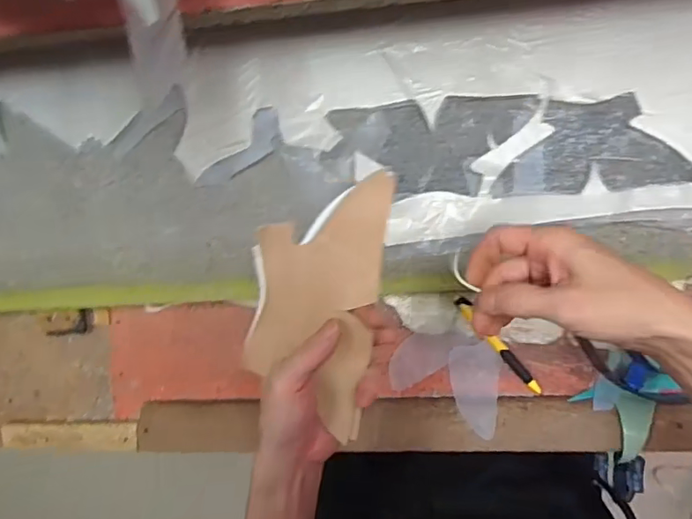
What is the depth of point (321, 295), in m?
0.379
